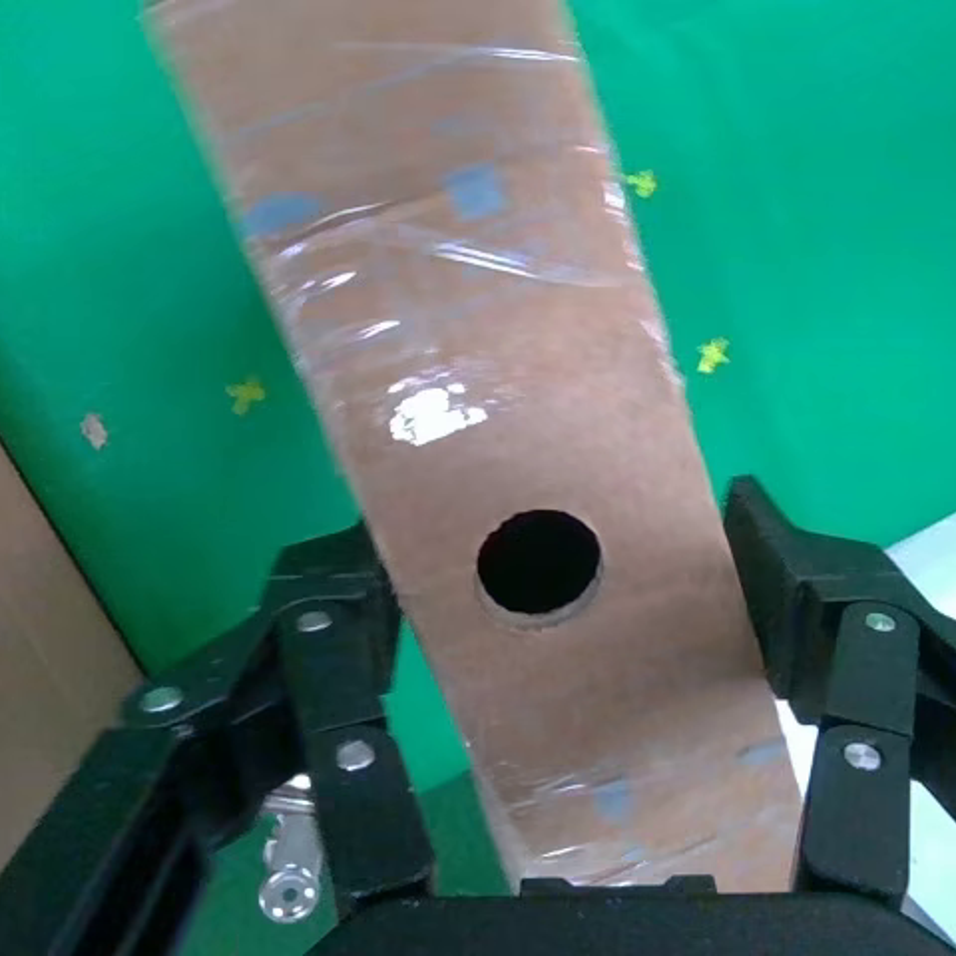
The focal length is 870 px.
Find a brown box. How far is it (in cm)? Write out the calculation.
Position in the image: (395, 114)
Edge pixels: (357, 493), (669, 361)
Apparent span = sqrt((669 - 357)^2 + (493 - 361)^2) = 339 px
True span ≈ 5.0 cm
Distance = focal length * true span / apparent span = 870 * 5.0 / 339 = 12.8 cm
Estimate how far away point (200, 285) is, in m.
0.332
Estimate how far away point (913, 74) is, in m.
0.375
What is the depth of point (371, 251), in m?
0.121
